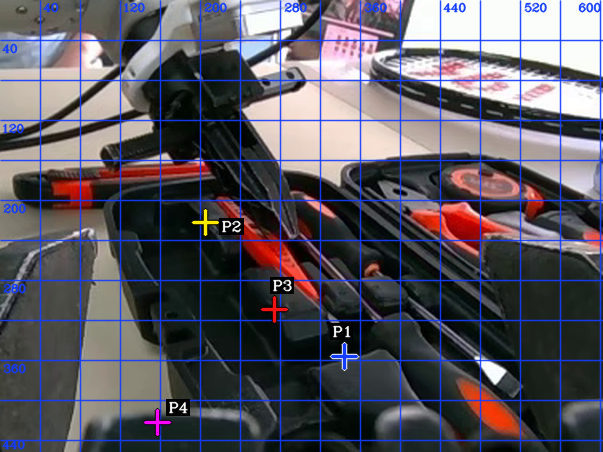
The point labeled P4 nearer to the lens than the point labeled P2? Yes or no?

Yes

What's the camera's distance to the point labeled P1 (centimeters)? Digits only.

26.6

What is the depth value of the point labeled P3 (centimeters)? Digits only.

27.1

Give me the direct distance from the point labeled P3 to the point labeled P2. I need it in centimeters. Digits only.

7.5

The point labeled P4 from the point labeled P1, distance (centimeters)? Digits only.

22.3

